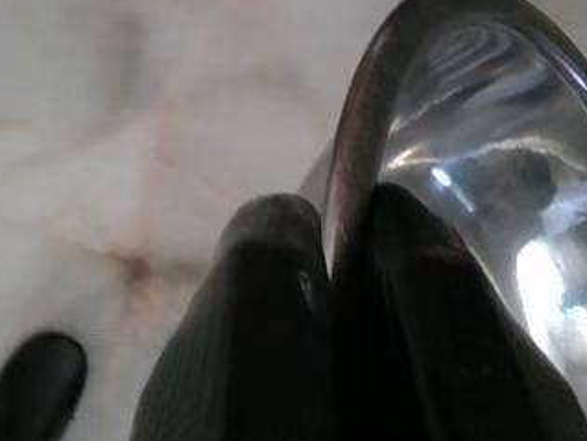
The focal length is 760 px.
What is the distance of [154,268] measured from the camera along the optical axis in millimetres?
679

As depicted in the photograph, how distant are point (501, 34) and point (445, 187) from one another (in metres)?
0.036

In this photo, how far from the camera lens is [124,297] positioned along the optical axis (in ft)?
2.192

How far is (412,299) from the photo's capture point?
0.070m

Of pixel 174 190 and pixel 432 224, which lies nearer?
pixel 432 224

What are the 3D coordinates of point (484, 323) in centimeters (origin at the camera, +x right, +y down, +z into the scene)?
(1.7, 0.9, 6.9)

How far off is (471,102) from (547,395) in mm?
106

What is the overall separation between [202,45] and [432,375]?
0.696m

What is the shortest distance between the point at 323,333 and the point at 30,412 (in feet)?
1.980

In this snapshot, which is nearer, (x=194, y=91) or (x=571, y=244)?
(x=571, y=244)

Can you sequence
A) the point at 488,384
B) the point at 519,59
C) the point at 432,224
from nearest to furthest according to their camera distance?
the point at 488,384 < the point at 432,224 < the point at 519,59

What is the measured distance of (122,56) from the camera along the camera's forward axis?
0.694 meters

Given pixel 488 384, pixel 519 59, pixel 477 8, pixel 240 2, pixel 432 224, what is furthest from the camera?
pixel 240 2

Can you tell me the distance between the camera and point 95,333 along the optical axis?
2.159ft

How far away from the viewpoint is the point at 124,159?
680 mm

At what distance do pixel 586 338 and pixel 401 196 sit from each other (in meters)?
0.130

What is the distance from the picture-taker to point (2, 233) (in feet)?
2.108

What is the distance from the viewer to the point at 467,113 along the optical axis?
0.535 ft

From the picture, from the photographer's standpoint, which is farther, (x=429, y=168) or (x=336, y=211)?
(x=429, y=168)

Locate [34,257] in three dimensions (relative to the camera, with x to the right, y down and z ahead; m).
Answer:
(-0.225, 0.032, 0.648)

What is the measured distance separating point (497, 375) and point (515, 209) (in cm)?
12.5

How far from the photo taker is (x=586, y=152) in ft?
0.610

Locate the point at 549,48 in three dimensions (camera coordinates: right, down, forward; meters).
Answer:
(0.055, -0.037, 0.161)
